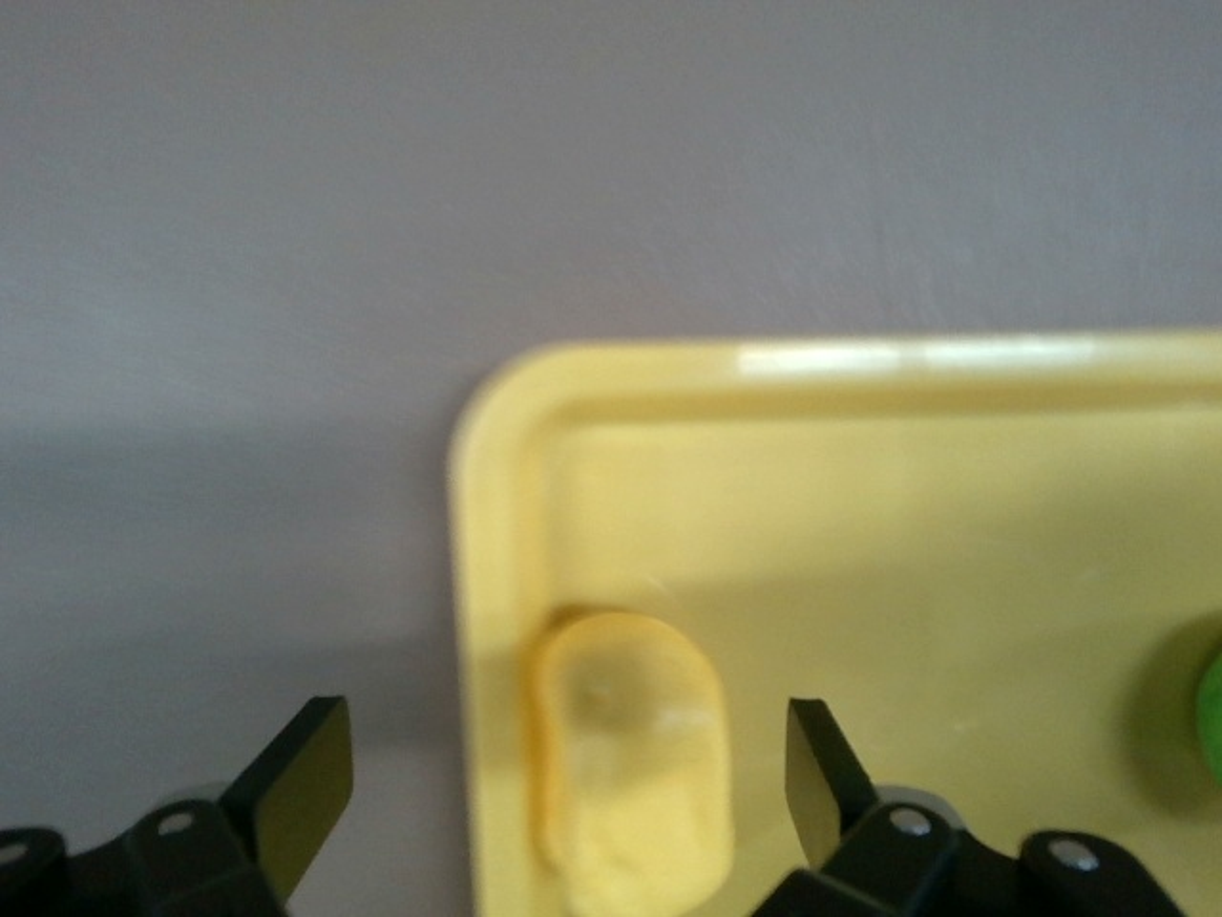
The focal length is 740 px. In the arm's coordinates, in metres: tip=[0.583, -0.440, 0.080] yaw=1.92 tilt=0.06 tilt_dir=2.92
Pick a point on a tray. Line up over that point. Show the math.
Tray: at (948, 539)
Going straight down, the gripper lands at: (576, 667)
Gap right in the image ≈ 0.124 m
Gap up in the image ≈ 0.031 m
Image right, in the arm's axes = (cos(yaw), sin(yaw)) = (cos(1.92), sin(1.92)) = (-0.342, 0.940)
Image up, in the arm's axes = (-sin(yaw), cos(yaw)) = (-0.940, -0.342)
Move = gap right · image right + gap up · image up = 0.124 · (-0.342, 0.940) + 0.031 · (-0.940, -0.342) = (-0.072, 0.106) m
Goal = tip + move = (0.583, -0.440) + (-0.072, 0.106) = (0.511, -0.334) m
Length of the move = √((-0.072)² + 0.106²) = 0.128 m
Lined up to begin with (within 0.02 m)? 0.128 ≥ 0.02, so no
